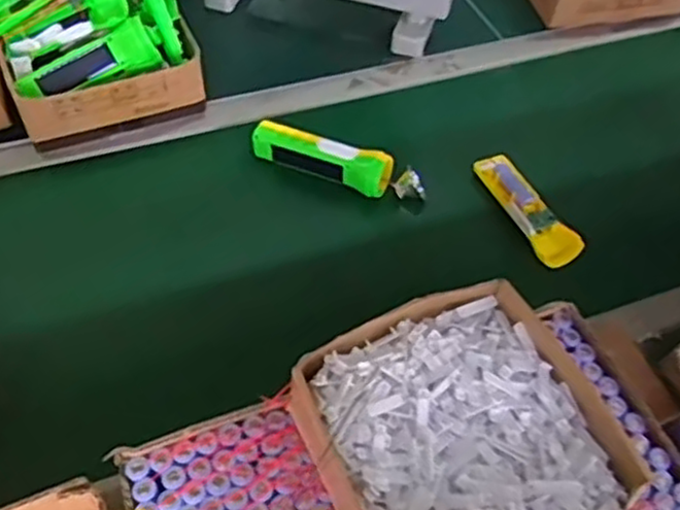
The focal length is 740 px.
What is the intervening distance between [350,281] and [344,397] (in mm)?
403

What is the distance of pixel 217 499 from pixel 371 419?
13.2cm

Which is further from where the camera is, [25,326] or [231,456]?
[25,326]

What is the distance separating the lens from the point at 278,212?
3.009 feet

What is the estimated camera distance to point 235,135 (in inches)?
35.48

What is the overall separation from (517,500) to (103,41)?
2.135 feet

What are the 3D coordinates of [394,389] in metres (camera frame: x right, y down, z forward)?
(0.041, 0.102, 0.562)

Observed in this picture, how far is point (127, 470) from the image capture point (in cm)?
57.5

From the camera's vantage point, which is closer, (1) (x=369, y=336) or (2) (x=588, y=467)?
(2) (x=588, y=467)

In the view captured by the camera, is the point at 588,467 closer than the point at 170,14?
Yes

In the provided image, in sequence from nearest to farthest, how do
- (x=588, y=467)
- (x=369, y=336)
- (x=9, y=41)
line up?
(x=588, y=467) → (x=369, y=336) → (x=9, y=41)

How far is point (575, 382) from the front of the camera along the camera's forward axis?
567mm

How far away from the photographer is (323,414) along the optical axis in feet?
1.776

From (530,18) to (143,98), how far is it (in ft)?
1.938

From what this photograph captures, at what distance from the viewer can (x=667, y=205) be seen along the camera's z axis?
1126 mm

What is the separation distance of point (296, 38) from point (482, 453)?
73.0 centimetres

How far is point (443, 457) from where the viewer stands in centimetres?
54.9

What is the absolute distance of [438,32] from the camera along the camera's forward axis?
1.131 meters

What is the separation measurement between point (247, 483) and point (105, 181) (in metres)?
0.490

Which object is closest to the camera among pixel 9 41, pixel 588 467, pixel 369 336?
pixel 588 467

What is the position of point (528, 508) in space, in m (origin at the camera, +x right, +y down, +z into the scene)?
(0.131, 0.176, 0.518)

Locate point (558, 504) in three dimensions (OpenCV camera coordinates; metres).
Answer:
(0.153, 0.174, 0.519)

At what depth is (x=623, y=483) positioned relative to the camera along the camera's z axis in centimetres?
53.8
